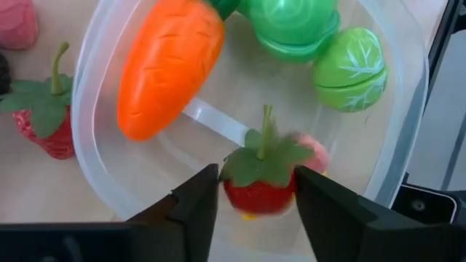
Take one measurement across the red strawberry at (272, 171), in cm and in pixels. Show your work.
Actual size ≈ 2.9 cm
Opposite edges: (241, 148), (296, 188)
Size in pixels = √((296 - 241)² + (188 - 148)²) = 68 px
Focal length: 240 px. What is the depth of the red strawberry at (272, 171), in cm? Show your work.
Distance from the camera = focal length · actual size / size in pixels = 240 · 2.9 / 68 = 10.2 cm
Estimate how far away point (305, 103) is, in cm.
17.4
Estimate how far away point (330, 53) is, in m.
0.13
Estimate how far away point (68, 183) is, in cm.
12.3
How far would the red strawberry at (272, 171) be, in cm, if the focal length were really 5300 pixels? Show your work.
Distance from the camera = focal length · actual size / size in pixels = 5300 · 2.9 / 68 = 226.0 cm
